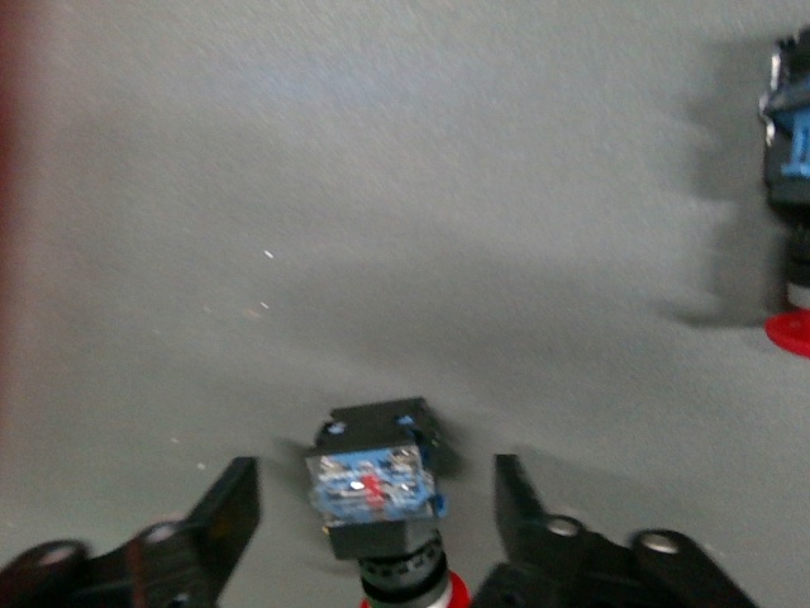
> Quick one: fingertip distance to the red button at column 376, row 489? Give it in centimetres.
2.6
